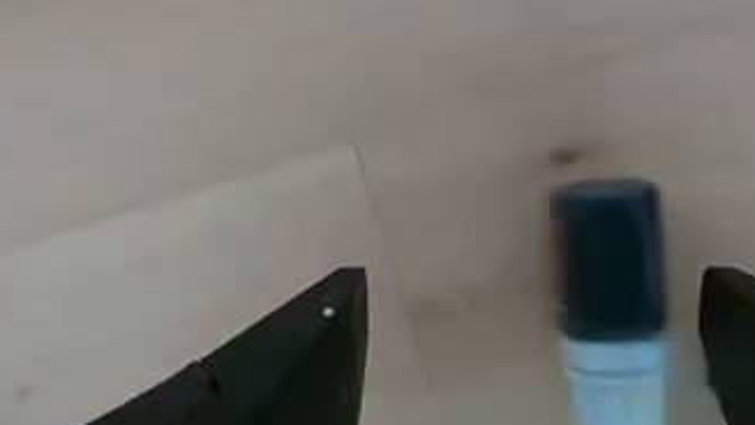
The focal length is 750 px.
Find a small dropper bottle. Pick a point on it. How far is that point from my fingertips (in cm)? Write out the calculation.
Where the fingertips would meet: pixel (532, 293), depth ≈ 11.0 cm
Small dropper bottle: pixel (603, 211), depth ≈ 11.9 cm
Ahead = object depth − fingertip depth = 11.9 − 11.0 = 0.9 cm
Right of the fingertips ≈ 1.2 cm
Down from the fingertips ≈ -1.1 cm
Total distance = √(ahead² + right² + down²) = √(0.9² + 1.2² + (-1.1)²) = 1.9 cm
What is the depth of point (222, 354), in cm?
7.7
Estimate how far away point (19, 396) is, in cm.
13.8
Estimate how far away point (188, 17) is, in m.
0.14
